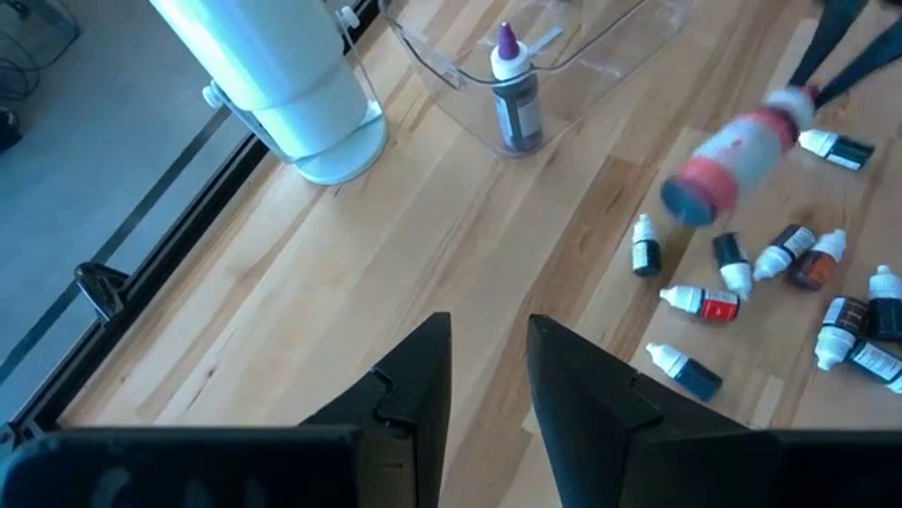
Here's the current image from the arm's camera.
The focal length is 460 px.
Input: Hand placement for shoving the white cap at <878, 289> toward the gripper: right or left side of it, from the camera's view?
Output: Right
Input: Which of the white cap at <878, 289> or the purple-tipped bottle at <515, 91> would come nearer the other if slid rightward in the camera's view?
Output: The purple-tipped bottle
